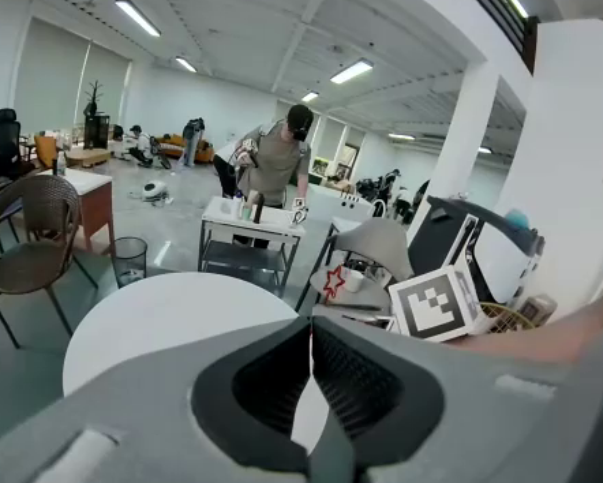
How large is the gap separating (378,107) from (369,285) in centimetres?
448.8

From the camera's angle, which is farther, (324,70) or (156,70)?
(156,70)

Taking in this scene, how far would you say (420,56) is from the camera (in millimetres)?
1611

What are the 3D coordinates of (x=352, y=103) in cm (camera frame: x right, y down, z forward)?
(113.7, -309.2, 387.8)

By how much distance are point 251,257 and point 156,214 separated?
1747mm

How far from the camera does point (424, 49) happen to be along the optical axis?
1.451m

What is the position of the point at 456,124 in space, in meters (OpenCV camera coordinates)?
(1.346, -0.979, 1.324)

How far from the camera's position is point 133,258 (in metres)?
1.021

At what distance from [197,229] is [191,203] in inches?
32.06

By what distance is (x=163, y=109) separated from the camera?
3902 millimetres

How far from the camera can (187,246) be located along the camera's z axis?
2.083 metres

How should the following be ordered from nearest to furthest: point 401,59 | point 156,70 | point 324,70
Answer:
point 401,59
point 324,70
point 156,70

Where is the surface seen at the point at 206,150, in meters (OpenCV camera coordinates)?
(-2.564, -2.358, 4.884)

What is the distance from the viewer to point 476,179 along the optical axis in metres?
3.561

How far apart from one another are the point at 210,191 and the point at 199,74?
310.3 cm

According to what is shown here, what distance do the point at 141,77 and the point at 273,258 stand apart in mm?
5666

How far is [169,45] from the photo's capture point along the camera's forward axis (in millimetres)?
2671

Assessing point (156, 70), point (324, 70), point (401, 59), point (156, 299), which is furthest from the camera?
point (156, 70)

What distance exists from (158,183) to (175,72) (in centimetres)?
329.0

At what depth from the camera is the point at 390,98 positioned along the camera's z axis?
9.474 ft

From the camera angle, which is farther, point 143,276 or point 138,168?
point 138,168

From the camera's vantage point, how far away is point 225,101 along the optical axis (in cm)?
419.9

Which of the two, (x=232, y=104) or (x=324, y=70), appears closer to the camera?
(x=324, y=70)
